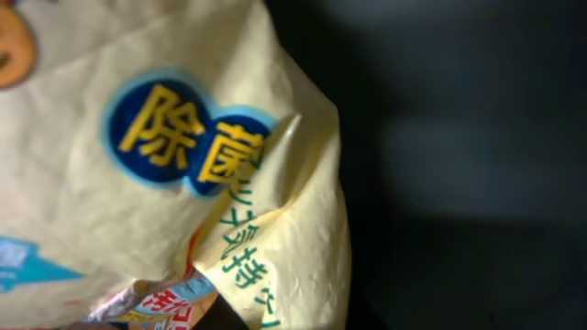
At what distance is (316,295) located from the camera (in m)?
0.07

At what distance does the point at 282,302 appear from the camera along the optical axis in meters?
0.07

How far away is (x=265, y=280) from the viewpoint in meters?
0.07

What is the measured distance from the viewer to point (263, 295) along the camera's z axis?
0.219 feet
